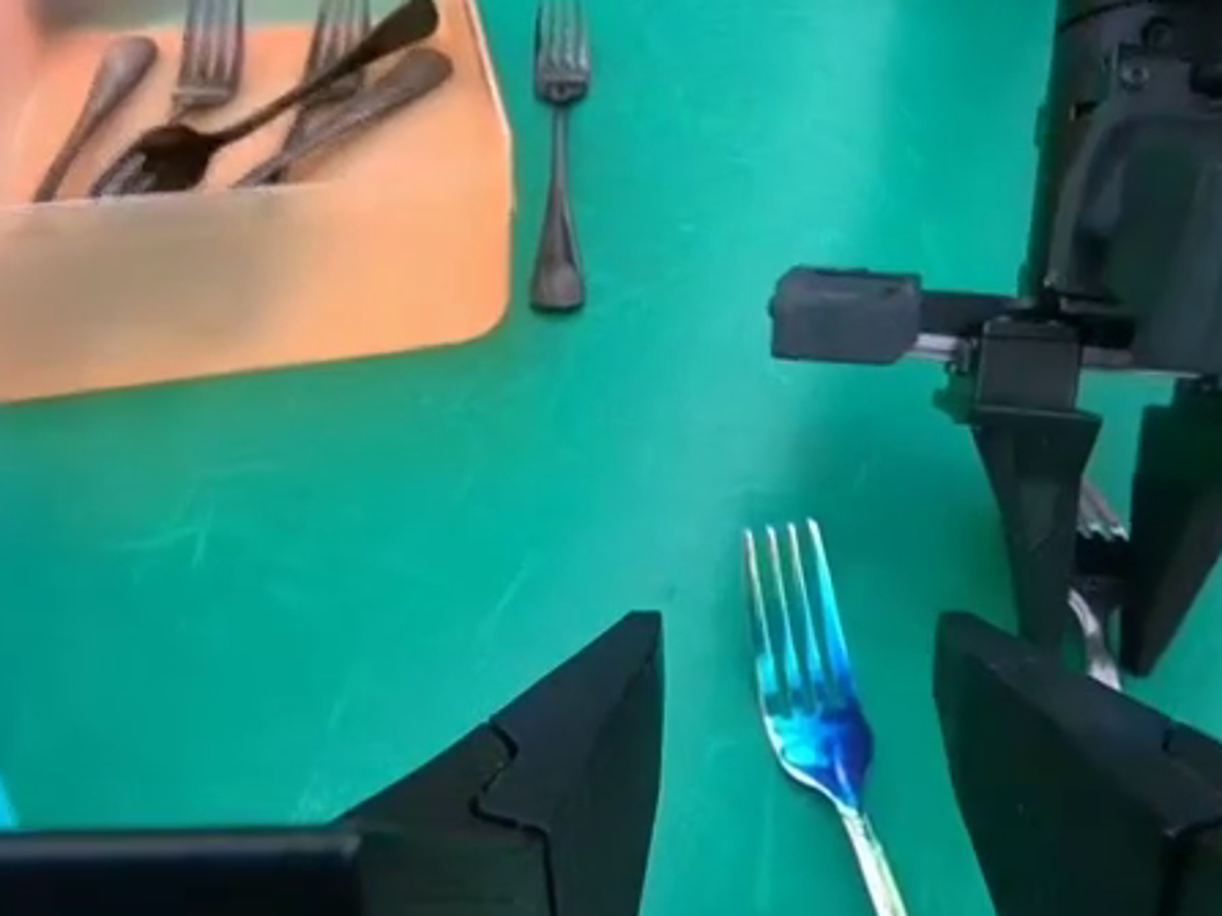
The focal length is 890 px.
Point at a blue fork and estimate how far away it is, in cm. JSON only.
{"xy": [816, 725], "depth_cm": 21.8}
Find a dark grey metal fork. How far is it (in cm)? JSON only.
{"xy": [556, 80], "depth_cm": 39.1}
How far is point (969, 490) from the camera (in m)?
0.274
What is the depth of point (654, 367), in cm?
29.4
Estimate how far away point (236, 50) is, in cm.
37.8
